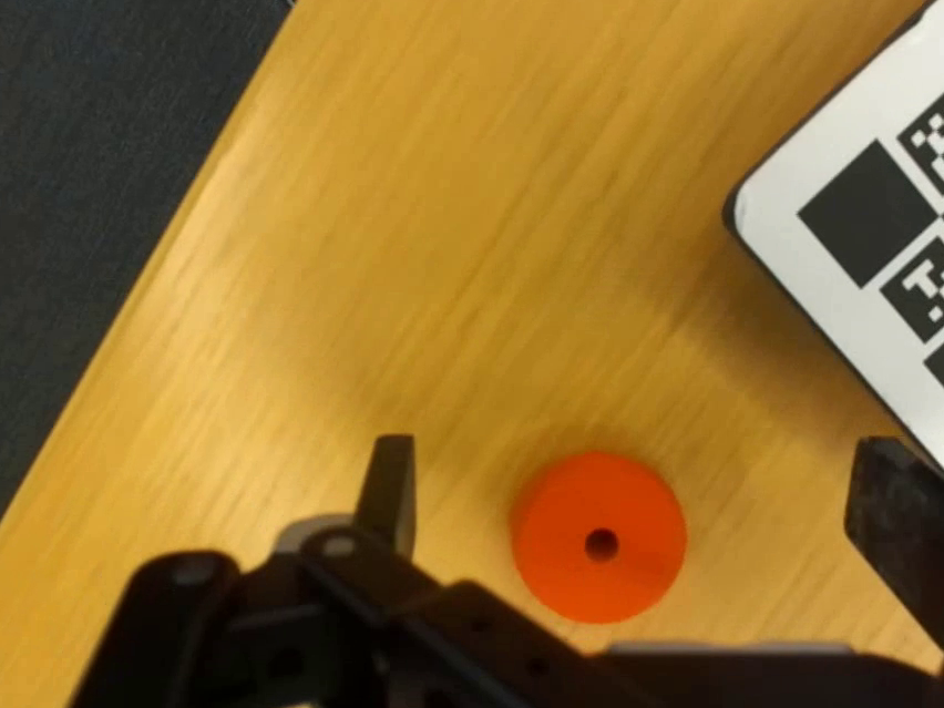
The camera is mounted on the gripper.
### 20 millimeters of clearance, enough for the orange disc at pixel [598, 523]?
Nope

